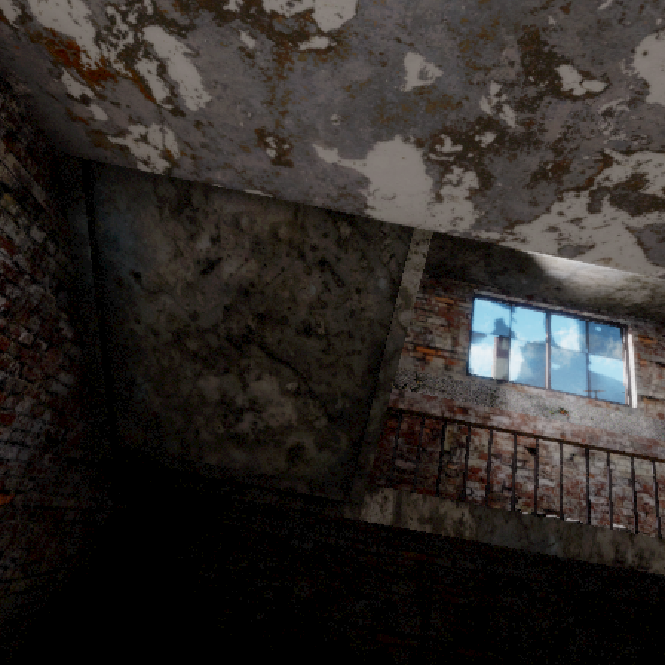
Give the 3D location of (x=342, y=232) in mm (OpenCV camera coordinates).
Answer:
(76, -686, 3168)

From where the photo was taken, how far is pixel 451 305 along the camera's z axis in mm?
7163

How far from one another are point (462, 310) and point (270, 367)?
4.12 meters

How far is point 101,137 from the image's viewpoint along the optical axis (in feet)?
9.37

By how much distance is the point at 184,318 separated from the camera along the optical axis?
148 inches

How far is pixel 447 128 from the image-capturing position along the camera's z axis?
2.16 m

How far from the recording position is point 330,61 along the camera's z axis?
197 cm

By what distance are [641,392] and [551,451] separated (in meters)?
1.79

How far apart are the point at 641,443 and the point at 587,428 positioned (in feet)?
2.68

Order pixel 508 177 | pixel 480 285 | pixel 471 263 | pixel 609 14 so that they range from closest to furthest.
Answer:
pixel 609 14, pixel 508 177, pixel 471 263, pixel 480 285

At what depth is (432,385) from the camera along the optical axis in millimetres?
6734

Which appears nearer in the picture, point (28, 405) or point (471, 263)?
point (28, 405)

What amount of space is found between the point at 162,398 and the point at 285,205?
2.10m

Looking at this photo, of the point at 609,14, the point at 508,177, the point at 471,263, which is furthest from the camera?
the point at 471,263

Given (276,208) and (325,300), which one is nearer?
(276,208)

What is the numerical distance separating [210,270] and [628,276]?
5.68m

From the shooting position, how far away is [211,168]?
2.89 m

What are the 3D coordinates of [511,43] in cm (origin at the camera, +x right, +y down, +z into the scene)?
(70, -113, 169)

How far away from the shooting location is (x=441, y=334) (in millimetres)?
6998

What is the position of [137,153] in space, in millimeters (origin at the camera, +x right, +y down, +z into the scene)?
(-1156, -1088, 2923)

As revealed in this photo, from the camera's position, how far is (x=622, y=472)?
6344mm

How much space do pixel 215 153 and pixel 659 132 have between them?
90.1 inches
